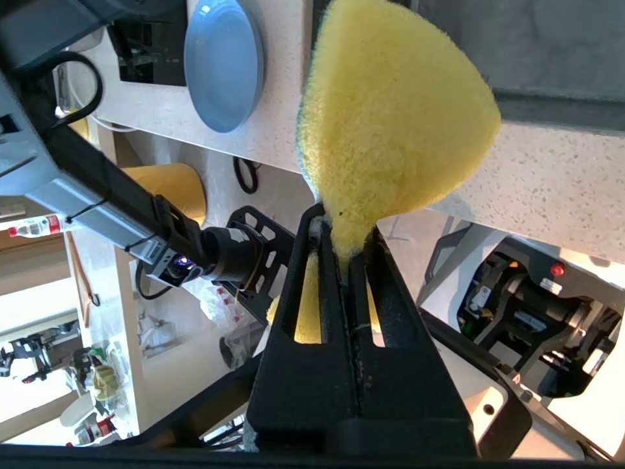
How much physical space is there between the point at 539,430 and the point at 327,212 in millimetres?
463

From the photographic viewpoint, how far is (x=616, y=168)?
339 millimetres

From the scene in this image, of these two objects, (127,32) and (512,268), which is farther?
(512,268)

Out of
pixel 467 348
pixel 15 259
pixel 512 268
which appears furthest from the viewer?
pixel 15 259

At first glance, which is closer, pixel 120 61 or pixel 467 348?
pixel 467 348

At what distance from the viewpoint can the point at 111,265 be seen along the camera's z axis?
4.545 feet

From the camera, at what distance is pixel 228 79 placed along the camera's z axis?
26.55 inches

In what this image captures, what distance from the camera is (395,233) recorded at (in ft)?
5.293

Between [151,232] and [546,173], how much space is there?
1.407ft

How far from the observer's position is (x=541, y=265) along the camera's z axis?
101.9 centimetres

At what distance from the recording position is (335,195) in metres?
0.106

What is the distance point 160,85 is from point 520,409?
0.823 metres

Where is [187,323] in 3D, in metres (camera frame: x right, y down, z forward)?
(-0.871, 0.609, 2.838)

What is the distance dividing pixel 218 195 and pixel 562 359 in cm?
190.8

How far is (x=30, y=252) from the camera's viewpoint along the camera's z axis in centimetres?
349.3

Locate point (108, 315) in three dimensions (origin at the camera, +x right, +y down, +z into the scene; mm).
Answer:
(-770, 304, 1534)

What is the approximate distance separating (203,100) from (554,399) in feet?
3.538

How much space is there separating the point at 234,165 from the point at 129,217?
6.105 ft

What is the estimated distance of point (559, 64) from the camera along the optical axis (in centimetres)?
53.1

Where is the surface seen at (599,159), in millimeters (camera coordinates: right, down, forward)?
(230, -61, 345)

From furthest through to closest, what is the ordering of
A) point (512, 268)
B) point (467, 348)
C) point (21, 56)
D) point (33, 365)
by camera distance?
1. point (33, 365)
2. point (512, 268)
3. point (467, 348)
4. point (21, 56)

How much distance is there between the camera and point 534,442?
0.447m

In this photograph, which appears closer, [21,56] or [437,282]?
[21,56]
